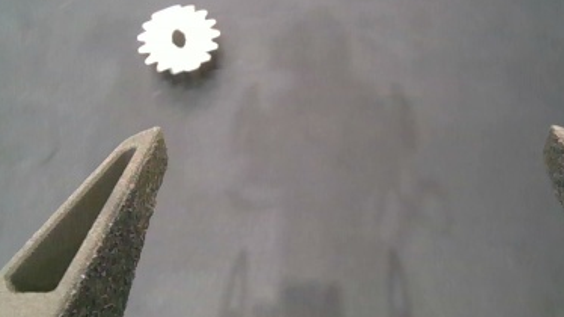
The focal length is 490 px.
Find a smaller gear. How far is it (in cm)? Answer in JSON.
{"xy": [177, 36], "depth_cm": 34.3}
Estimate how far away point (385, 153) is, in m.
0.359
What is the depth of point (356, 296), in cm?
33.7
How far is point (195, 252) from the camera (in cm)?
33.7
